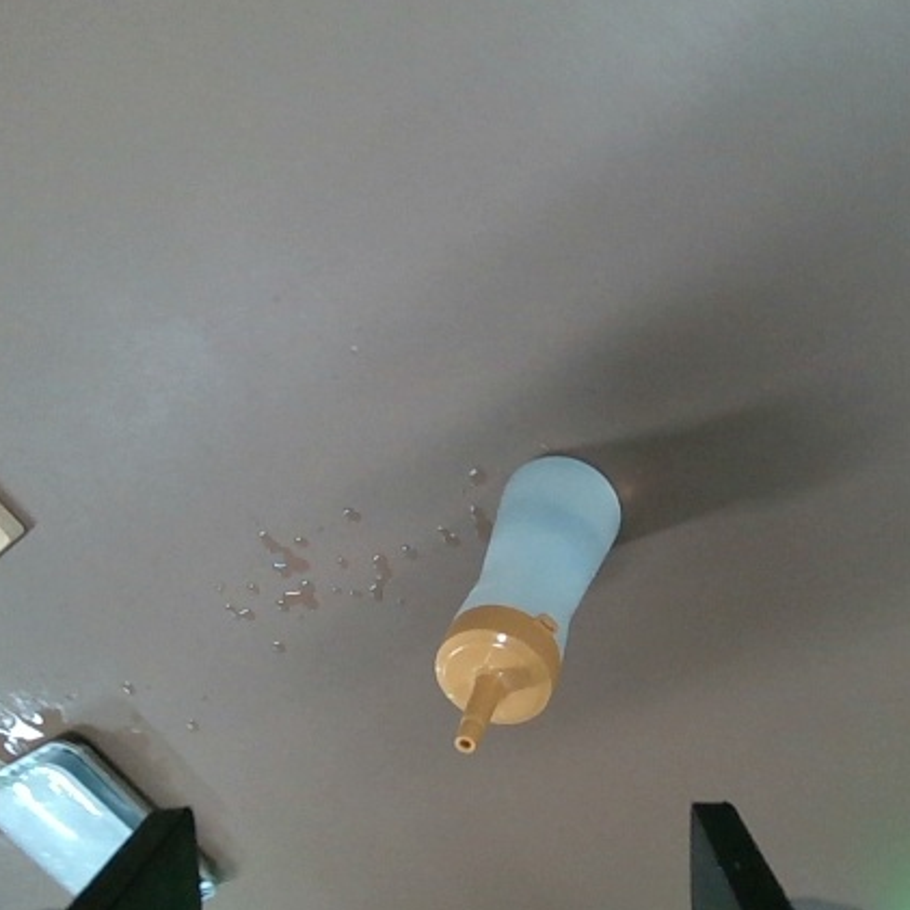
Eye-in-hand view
the bottle near 500,658 physical width - 47 mm
